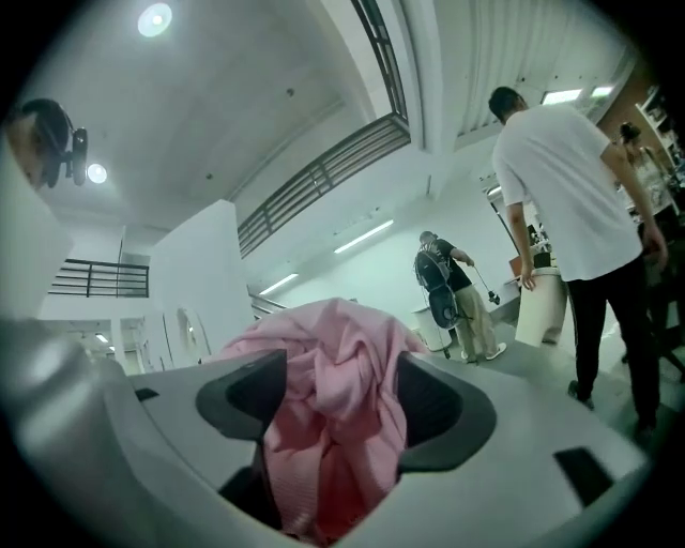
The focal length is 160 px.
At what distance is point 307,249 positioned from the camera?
331.6 cm

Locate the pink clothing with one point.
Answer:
(321, 450)

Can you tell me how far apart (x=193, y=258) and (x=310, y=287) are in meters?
2.88

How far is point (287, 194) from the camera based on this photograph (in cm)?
291.8

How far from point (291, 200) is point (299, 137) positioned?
9.763 ft

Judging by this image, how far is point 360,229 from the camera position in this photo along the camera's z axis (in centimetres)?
331.4

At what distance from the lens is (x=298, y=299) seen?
386.4cm

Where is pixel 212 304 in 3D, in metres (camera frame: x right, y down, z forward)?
(-0.772, 0.189, 0.811)

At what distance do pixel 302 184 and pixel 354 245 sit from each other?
1.64m

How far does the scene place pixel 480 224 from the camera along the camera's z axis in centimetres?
259.2

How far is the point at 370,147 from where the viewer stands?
227.1cm

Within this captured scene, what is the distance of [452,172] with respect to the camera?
101.41 inches

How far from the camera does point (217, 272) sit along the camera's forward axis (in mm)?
810

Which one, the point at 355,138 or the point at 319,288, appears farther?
the point at 319,288

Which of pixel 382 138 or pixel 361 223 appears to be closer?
pixel 382 138

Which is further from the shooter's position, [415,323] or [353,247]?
[353,247]

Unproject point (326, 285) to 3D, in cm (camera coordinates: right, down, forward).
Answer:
(-33.2, 27.9, 363.1)

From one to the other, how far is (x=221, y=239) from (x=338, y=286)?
2.83m
